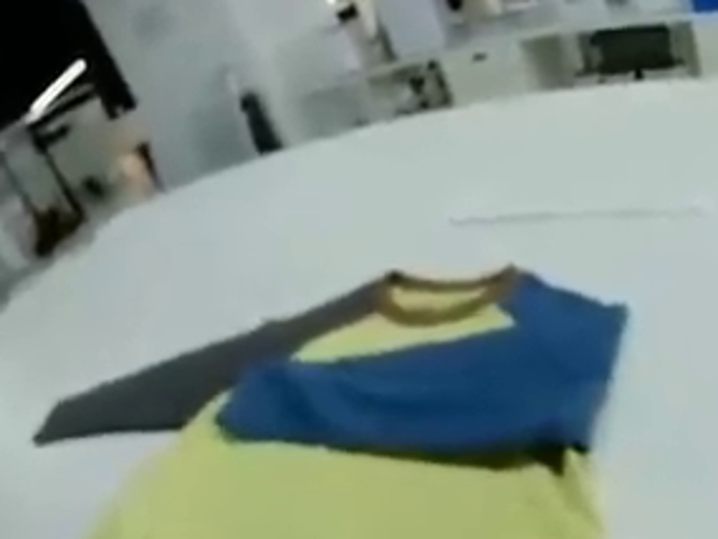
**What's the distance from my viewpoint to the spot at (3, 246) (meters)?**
5.040 m

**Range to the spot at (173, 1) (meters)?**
2.789 m

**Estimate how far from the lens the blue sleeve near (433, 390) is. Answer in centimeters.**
37.0 cm

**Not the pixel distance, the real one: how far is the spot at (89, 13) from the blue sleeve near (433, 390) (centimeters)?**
378.9 cm

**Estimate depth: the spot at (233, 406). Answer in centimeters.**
43.8 cm

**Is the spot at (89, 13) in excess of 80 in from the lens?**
yes

